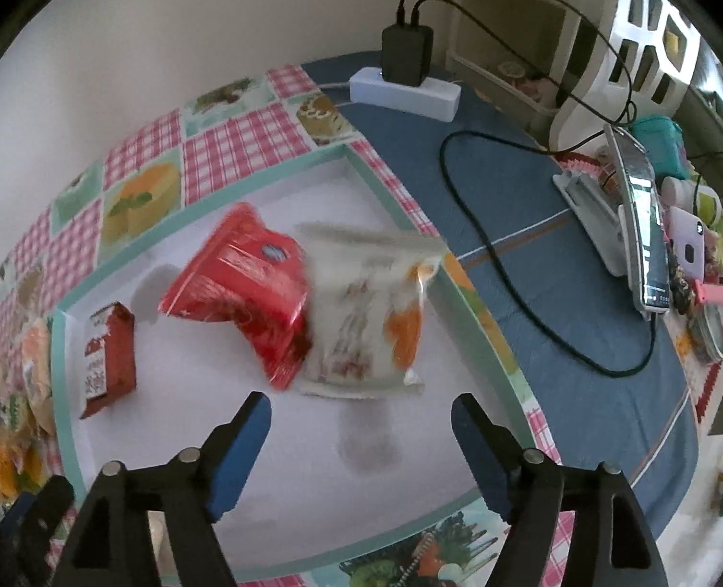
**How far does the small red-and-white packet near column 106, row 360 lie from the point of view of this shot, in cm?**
Around 13.6 cm

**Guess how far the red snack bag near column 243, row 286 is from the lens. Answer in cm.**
Around 13.2 cm

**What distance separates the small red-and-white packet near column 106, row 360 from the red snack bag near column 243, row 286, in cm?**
Around 11.9 cm

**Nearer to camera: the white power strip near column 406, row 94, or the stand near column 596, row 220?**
The stand

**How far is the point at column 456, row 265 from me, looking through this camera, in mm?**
Around 185 mm

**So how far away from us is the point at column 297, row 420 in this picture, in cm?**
Around 14.6 cm

